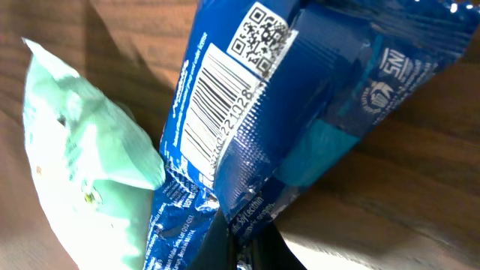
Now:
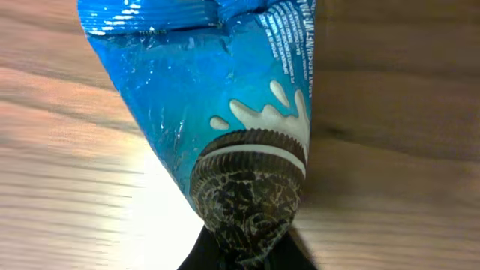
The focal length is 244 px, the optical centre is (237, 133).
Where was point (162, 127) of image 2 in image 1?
moved
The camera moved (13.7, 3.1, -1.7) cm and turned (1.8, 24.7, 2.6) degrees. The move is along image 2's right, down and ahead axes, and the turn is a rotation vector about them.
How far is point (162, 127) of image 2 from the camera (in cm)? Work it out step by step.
In image 1: it moved, so can't triangulate
Depth by eye ≈ 7.4 cm
